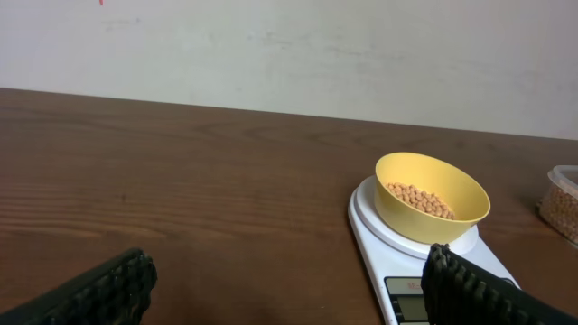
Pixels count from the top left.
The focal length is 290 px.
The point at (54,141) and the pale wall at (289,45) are 0.406 m apart.
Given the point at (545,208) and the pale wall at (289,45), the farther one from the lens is the pale wall at (289,45).
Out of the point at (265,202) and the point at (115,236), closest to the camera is the point at (115,236).
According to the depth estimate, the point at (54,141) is 0.406 m from the camera.
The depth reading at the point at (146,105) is 0.547 m.
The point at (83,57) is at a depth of 0.510 m.
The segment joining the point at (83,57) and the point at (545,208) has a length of 0.784 m.
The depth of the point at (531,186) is 0.516 m.
